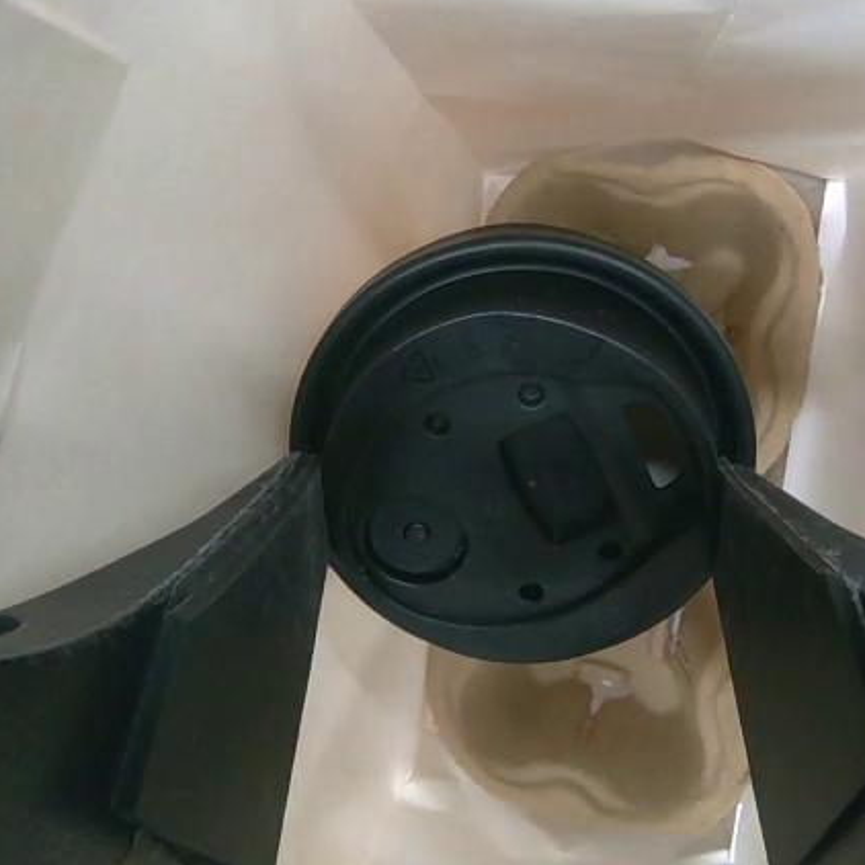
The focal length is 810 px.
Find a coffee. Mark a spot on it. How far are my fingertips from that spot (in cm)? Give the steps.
Where the fingertips would meet: at (520, 478), depth ≈ 14.9 cm
Coffee: at (497, 417), depth ≈ 13.7 cm
Ahead = object depth - fingertip depth = 13.7 - 14.9 = -1.2 cm
Right of the fingertips ≈ -0.4 cm
Down from the fingertips ≈ -1.2 cm
Total distance = √(ahead² + right² + down²) = √((-1.2)² + (-0.4)² + (-1.2)²) = 1.7 cm
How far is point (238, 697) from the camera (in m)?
0.099
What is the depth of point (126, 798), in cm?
7.2
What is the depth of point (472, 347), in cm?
13.2
